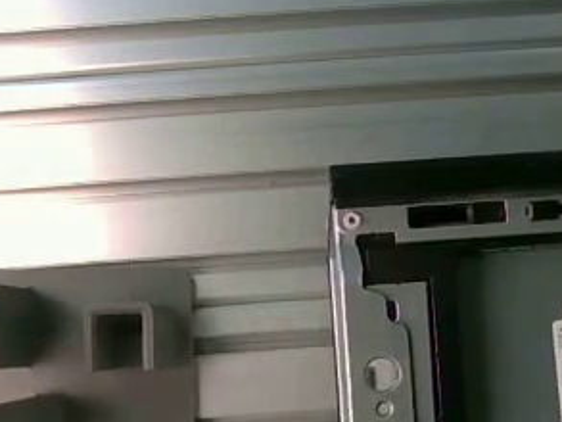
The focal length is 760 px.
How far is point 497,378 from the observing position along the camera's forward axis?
0.208 meters

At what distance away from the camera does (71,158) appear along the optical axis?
0.391 meters

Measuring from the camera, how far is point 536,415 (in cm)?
20.6

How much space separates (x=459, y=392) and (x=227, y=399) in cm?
19.1

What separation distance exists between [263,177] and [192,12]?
0.091 meters

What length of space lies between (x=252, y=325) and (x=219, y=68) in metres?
0.130

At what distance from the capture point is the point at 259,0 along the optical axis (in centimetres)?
39.7

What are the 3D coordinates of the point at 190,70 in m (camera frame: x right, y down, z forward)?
(-0.044, -0.070, 0.394)

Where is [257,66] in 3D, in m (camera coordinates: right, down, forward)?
(-0.011, -0.072, 0.392)

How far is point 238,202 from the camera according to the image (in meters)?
0.382

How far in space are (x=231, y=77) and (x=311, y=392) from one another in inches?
6.37

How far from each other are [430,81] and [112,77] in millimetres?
160

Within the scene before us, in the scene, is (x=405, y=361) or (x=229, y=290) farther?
(x=229, y=290)

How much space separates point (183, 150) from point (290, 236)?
69mm

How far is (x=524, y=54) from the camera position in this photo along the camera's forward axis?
1.262 feet

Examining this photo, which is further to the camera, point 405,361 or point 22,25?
point 22,25

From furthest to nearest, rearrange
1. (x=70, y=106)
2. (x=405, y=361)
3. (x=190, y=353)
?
(x=70, y=106)
(x=190, y=353)
(x=405, y=361)

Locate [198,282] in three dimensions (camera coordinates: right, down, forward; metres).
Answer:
(-0.040, 0.036, 0.378)

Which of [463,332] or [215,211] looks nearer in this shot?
[463,332]

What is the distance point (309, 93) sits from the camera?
15.29 inches

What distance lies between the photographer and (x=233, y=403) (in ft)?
1.204

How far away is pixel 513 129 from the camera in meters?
0.379

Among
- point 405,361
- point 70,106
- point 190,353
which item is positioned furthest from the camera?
point 70,106
